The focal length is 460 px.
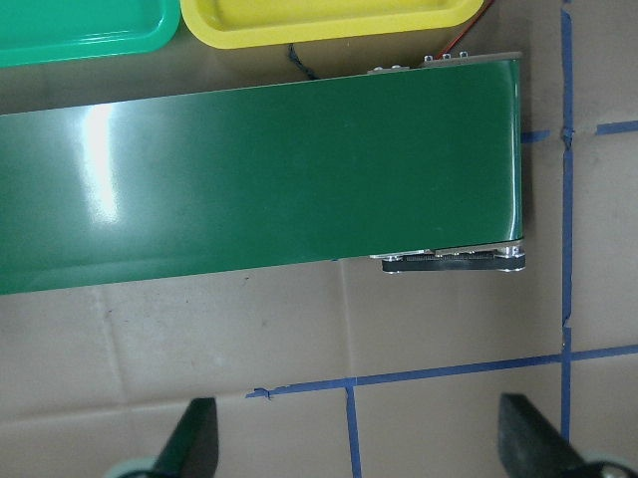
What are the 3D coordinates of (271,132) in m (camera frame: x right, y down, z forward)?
(-0.044, -0.084, 0.376)

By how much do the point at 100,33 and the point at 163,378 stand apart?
351 millimetres

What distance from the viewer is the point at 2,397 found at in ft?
1.629

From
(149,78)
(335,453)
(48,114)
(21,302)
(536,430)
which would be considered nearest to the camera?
(536,430)

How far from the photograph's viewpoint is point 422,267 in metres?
0.424

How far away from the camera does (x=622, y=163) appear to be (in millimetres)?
465

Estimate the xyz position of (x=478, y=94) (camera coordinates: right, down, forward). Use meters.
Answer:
(0.125, -0.116, 0.375)

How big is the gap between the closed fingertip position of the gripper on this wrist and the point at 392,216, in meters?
0.250

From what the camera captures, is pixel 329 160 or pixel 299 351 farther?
pixel 299 351

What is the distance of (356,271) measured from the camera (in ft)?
1.575

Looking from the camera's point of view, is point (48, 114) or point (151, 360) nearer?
point (48, 114)

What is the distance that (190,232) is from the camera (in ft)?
1.279

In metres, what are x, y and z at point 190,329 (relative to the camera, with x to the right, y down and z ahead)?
(-0.142, 0.099, 0.487)

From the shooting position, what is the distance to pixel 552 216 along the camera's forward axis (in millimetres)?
475

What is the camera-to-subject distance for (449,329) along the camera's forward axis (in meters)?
0.497

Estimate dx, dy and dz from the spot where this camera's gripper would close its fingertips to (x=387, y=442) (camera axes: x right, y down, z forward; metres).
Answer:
(0.060, 0.176, 0.364)

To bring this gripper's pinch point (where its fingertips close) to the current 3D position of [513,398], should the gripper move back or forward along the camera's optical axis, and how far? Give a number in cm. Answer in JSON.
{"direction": "back", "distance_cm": 2.3}

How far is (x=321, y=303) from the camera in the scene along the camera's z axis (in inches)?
19.14

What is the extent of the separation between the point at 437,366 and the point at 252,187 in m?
0.288

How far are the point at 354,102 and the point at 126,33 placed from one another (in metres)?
0.224

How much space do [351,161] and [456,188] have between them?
0.092 metres

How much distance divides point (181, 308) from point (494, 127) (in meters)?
0.349

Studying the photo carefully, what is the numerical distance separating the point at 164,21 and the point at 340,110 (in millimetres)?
172

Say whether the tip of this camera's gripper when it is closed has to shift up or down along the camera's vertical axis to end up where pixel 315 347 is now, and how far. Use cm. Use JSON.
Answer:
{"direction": "down", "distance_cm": 6.0}

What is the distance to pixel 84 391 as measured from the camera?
498 mm

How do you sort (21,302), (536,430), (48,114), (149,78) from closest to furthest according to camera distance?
(536,430) < (48,114) < (149,78) < (21,302)

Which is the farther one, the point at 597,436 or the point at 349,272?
the point at 597,436
